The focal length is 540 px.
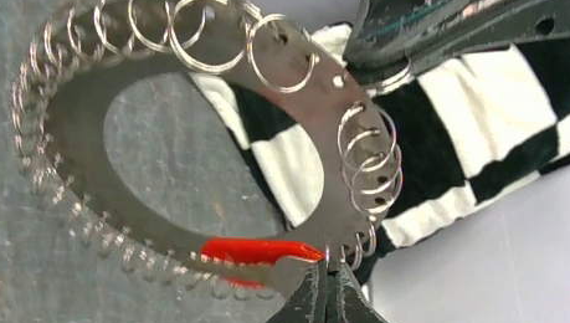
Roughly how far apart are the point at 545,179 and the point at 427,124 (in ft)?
0.953

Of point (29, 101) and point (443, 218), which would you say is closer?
point (29, 101)

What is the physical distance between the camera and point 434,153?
682 millimetres

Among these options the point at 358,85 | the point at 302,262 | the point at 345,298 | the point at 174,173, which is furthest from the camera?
the point at 174,173

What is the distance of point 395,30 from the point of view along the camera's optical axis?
7.02 inches

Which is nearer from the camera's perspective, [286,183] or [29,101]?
[29,101]

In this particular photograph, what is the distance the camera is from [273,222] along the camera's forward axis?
2.442 feet

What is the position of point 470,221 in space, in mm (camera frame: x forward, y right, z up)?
(878, 314, -101)

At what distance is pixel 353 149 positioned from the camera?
6.96 inches

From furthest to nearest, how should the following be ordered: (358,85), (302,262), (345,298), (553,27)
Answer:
(553,27)
(358,85)
(302,262)
(345,298)

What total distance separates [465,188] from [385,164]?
57.8 cm

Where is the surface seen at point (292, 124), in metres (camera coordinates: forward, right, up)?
(0.719, 0.012, 0.047)

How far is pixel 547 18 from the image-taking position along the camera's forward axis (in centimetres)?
19.6

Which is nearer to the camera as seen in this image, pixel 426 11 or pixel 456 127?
pixel 426 11

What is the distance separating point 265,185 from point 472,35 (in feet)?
1.895

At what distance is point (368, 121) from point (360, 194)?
0.025 meters

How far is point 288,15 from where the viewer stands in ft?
2.797

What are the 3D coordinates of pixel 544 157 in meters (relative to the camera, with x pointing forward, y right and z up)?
(0.745, 0.374, 0.007)

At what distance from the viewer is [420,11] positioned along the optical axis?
0.184 metres

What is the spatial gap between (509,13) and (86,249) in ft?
1.406

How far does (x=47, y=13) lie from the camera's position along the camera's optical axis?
56.6cm

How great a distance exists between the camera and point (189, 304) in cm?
57.4

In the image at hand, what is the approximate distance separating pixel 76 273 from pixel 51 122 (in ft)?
1.176
